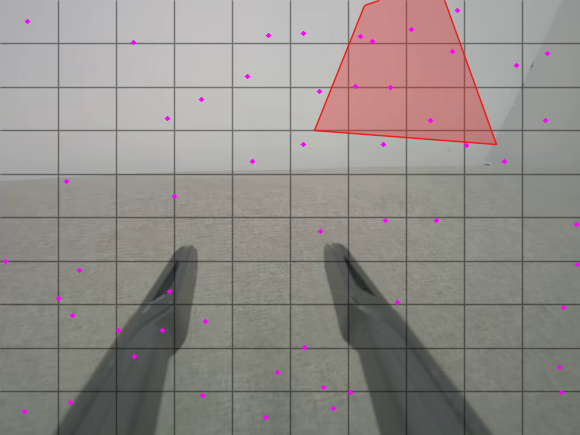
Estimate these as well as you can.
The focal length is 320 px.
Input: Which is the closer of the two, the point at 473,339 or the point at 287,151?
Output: The point at 473,339.
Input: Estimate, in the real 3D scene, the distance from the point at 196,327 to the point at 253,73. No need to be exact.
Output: Around 0.41 m.
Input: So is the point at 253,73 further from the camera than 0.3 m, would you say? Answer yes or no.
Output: Yes.
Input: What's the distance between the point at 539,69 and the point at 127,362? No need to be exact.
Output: Around 0.84 m.
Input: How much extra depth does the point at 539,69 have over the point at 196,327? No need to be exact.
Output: Around 0.45 m.
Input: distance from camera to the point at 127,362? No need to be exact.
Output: Around 0.06 m.
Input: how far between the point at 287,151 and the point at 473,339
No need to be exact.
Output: Around 0.43 m.
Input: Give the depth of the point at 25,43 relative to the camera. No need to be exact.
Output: Around 0.37 m.
